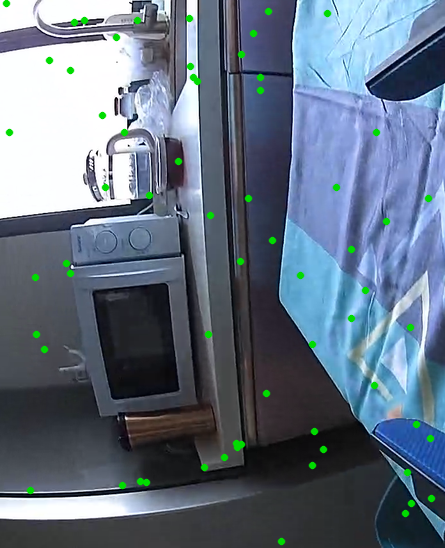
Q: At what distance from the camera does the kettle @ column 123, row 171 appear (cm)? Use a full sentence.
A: The kettle @ column 123, row 171 has a depth from the camera of 102.0 cm.
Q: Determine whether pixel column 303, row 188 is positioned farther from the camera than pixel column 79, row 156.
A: No.
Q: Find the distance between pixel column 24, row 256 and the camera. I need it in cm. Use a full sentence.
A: The distance from the camera to pixel column 24, row 256 is 110.6 cm.
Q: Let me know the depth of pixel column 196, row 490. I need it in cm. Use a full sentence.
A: In this image, the depth of pixel column 196, row 490 is roughly 68.0 cm.
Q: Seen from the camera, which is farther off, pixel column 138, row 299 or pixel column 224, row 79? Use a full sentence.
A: Of pixel column 138, row 299 and pixel column 224, row 79, the camera is farther from pixel column 138, row 299.
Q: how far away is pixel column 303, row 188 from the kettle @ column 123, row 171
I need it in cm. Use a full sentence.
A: The actual distance between the kettle @ column 123, row 171 and pixel column 303, row 188 is close to 70.8 cm.
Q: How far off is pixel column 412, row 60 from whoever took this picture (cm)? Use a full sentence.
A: From where the picture was taken, pixel column 412, row 60 is about 7.6 cm away.
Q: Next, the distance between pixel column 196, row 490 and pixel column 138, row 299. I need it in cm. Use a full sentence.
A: Pixel column 196, row 490 and pixel column 138, row 299 sit about 41.0 cm from each other.
